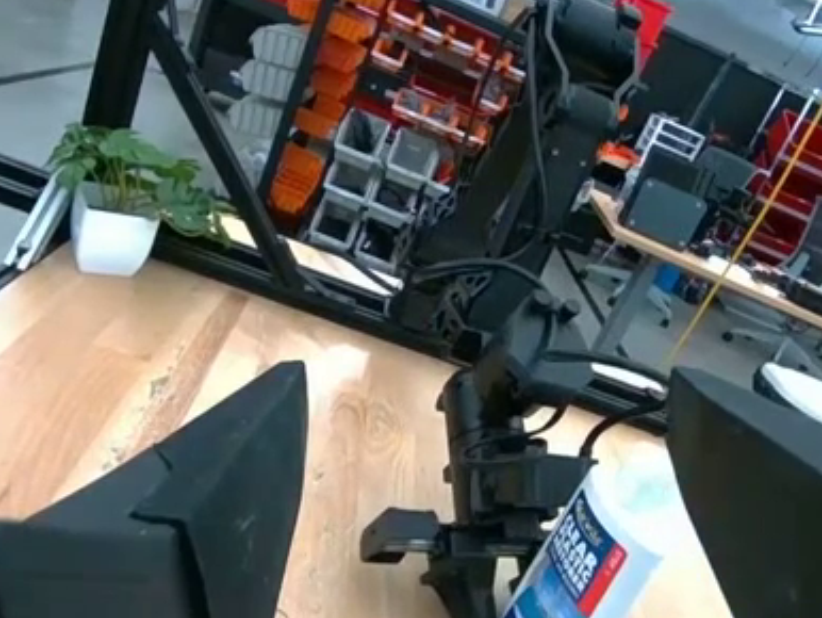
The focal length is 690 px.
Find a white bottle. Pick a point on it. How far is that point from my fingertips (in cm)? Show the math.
Where the fingertips would meet: at (492, 396), depth ≈ 10.9 cm
White bottle: at (620, 525), depth ≈ 34.7 cm
Forward = object depth − fingertip depth = 34.7 − 10.9 = 23.8 cm
Right of the fingertips ≈ 8.8 cm
Down from the fingertips ≈ 10.6 cm
Distance = √(forward² + right² + down²) = √(23.8² + 8.8² + 10.6²) = 27.5 cm
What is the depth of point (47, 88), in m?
3.60
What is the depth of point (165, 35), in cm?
64.6
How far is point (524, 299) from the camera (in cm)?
48.1
